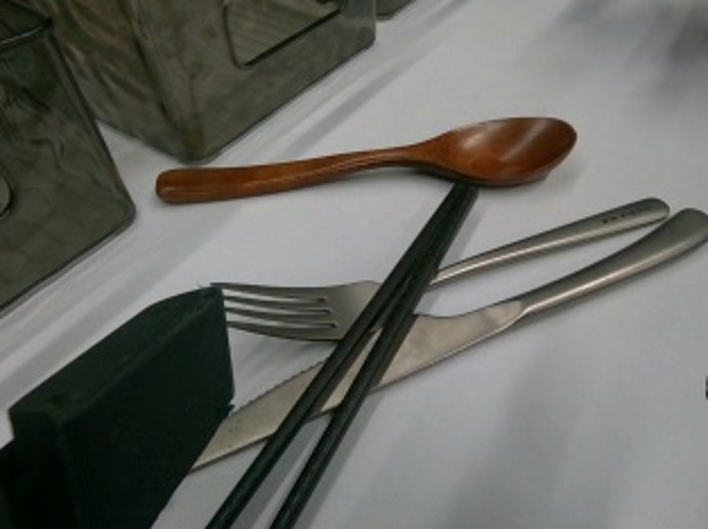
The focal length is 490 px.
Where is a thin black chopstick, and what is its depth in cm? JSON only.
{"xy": [399, 317], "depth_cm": 17.2}
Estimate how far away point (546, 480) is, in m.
0.144
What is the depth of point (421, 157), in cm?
22.0
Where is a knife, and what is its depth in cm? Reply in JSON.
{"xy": [439, 335], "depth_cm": 17.1}
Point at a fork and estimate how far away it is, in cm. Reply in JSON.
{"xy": [306, 313], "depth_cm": 17.0}
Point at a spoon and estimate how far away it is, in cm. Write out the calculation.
Pixel: (494, 152)
Edge pixels: (165, 201), (572, 142)
Size in the image = √((572 - 165)² + (201 - 142)²) = 411 px
Physical size ≈ 17.9 cm
Depth = focal length · physical size / size in the image = 490 · 17.9 / 411 = 21.3 cm
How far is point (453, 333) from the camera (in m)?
0.172
